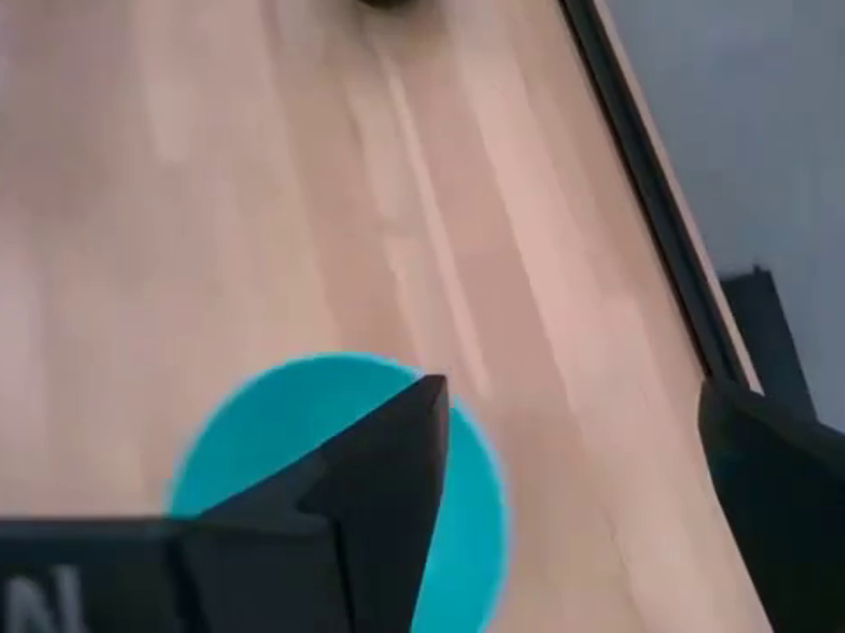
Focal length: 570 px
Input: How far ahead, along the approach direction, is the teal bowl near <308, 396> from the gripper fingers?
Output: It's 151 mm.
Input: I need to line up with the teal bowl near <308, 396>. How far sideways?
Output: About 109 mm to the left.
